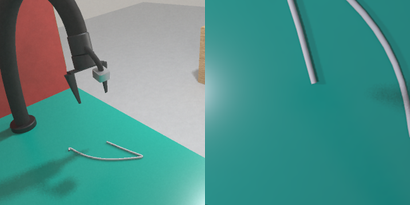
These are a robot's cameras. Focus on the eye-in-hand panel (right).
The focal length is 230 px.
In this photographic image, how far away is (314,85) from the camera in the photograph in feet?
0.716

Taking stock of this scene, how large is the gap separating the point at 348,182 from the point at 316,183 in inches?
1.29

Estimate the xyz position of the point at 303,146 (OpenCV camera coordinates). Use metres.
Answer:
(-0.004, 0.044, 0.230)

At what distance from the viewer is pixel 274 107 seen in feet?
0.733

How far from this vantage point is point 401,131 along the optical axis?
22.5 centimetres

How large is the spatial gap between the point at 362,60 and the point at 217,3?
139mm

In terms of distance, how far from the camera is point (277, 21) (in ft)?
0.683

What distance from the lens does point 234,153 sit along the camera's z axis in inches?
9.19

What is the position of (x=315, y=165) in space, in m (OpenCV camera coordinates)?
(0.009, 0.064, 0.234)

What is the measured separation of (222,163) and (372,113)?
15.7cm

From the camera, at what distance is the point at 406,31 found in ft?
0.677

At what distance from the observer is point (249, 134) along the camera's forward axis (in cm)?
22.9

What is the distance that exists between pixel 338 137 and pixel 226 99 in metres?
0.114

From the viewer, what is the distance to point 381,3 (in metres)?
0.202

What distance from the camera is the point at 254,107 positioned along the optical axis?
0.224m

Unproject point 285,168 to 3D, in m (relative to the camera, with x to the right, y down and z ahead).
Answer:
(-0.022, 0.067, 0.235)
